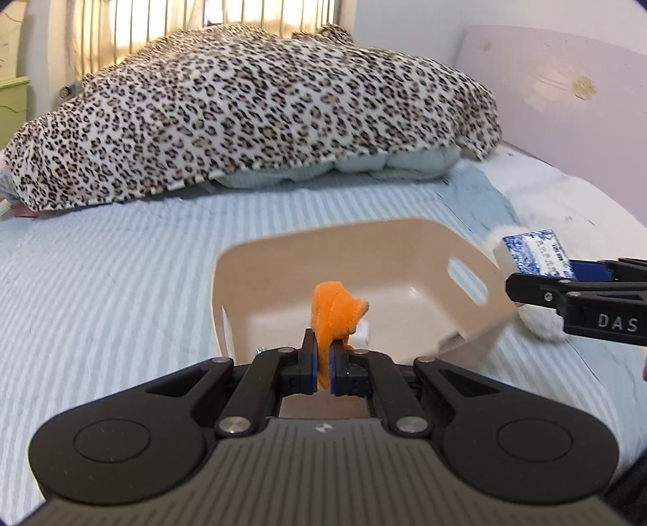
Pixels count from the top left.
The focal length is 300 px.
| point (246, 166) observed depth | 64.3 cm. |
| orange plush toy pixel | (333, 309) |
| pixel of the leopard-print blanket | (251, 109) |
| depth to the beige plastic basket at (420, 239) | 40.4 cm. |
